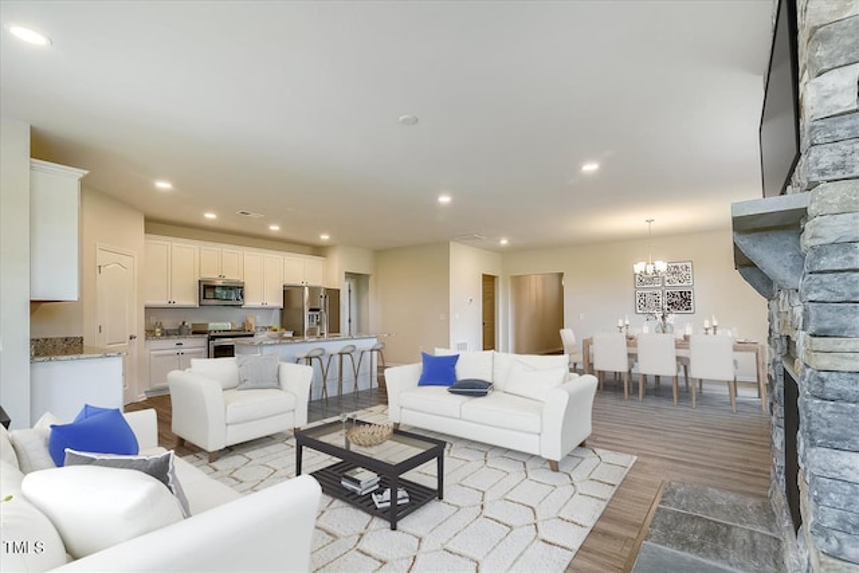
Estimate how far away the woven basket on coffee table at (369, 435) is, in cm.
283.2
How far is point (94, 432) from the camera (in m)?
1.715
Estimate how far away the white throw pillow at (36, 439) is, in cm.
166.5
